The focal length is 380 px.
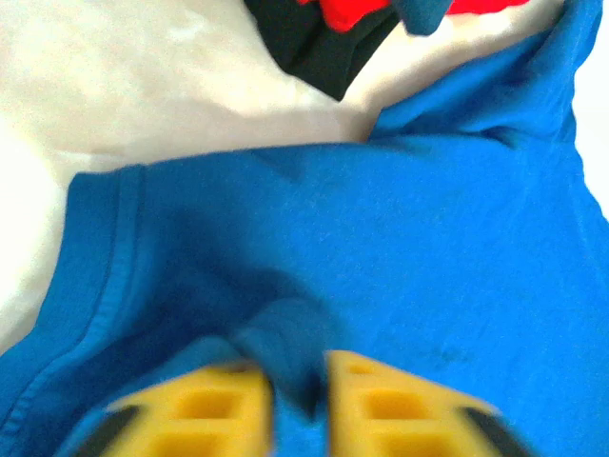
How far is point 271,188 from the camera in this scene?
0.154 m

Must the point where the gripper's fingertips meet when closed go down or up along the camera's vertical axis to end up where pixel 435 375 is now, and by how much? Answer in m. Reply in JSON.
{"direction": "down", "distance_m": 0.057}

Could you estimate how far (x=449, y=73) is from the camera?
0.645 ft

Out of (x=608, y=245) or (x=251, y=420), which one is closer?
(x=251, y=420)

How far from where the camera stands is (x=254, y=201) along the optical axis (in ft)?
0.499

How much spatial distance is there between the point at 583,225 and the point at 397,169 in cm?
21.3

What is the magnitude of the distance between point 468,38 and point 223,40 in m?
0.150

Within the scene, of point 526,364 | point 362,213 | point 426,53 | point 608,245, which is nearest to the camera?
point 362,213

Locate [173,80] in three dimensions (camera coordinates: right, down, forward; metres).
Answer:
(-0.051, -0.061, 0.151)

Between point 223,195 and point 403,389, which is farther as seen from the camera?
point 223,195

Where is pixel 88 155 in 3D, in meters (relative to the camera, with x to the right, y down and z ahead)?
(-0.080, -0.029, 0.141)

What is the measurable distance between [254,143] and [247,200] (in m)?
0.033

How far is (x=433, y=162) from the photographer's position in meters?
0.187

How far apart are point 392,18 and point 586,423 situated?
1.258 ft

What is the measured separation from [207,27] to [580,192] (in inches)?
11.46

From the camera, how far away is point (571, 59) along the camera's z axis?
22.1cm

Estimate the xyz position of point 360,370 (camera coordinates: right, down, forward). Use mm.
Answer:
(13, 30, 81)

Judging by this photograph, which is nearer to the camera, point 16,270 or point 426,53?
point 16,270

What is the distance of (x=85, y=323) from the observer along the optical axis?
130 millimetres

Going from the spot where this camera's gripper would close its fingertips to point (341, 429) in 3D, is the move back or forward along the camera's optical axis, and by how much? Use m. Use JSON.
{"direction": "back", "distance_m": 0.029}

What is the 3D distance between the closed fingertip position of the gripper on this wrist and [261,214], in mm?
75

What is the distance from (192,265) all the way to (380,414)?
0.328 ft

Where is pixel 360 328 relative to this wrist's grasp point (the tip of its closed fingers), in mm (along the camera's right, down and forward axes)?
(32, 17, 103)

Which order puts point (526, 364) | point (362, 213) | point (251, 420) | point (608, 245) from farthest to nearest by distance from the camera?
point (608, 245), point (526, 364), point (362, 213), point (251, 420)

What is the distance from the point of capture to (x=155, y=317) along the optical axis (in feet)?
0.490

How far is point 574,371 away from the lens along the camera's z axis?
1.030ft

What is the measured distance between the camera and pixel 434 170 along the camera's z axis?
7.44 inches
